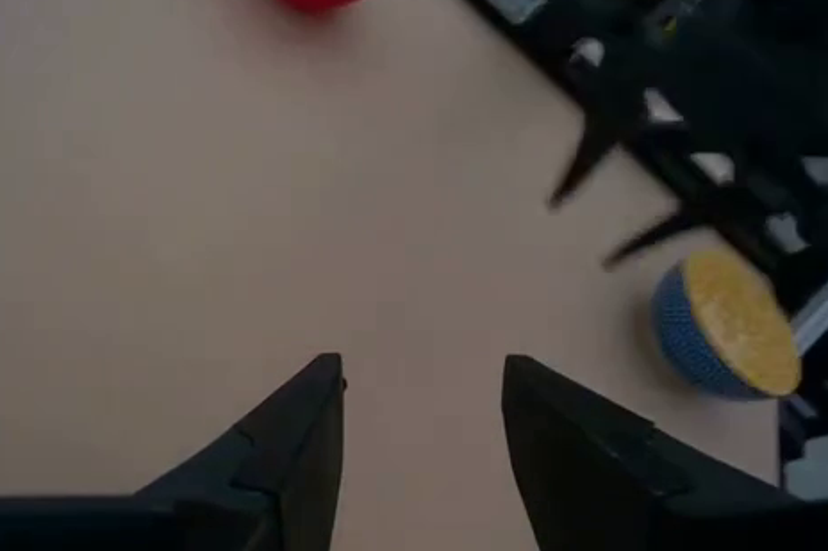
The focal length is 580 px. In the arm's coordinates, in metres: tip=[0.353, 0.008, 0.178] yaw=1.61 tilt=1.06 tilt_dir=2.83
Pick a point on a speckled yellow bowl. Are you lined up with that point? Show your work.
Speckled yellow bowl: at (725, 323)
Going straight down, the gripper lands at: (179, 549)
Offset right in the image ≈ 0.356 m
Offset up in the image ≈ 0.180 m
Image right, in the arm's axes = (cos(yaw), sin(yaw)) = (cos(1.61), sin(1.61)) = (-0.039, 0.999)
Image up, in the arm's axes = (-sin(yaw), cos(yaw)) = (-0.999, -0.039)
Move = offset right * image right + offset up * image up = 0.356 * (-0.039, 0.999) + 0.180 * (-0.999, -0.039) = (-0.194, 0.349) m
Goal = tip + move = (0.353, 0.008) + (-0.194, 0.349) = (0.159, 0.357) m
Length of the move = sqrt((-0.194)^2 + 0.349^2) = 0.399 m
Lined up (within 0.02 m)? 0.399 >= 0.02, so no
